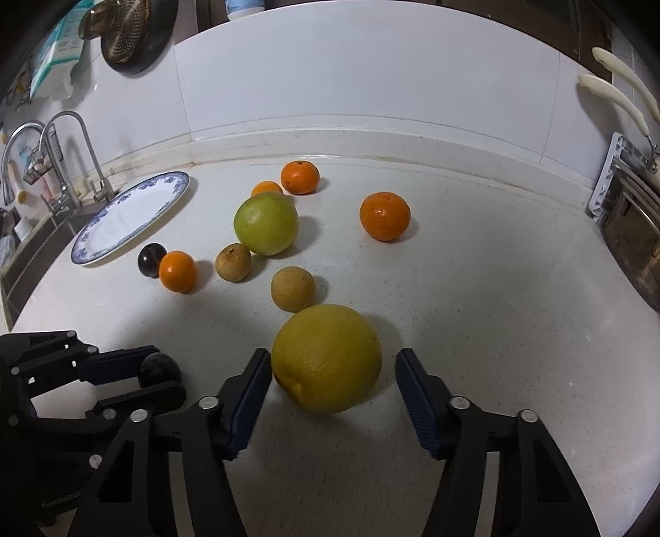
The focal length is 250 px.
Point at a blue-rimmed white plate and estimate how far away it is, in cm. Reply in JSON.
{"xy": [145, 202], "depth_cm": 29.0}
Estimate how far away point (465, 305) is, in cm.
15.8
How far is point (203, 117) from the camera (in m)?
0.322
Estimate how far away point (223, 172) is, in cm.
33.2
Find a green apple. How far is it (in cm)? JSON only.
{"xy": [267, 220], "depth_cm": 16.6}
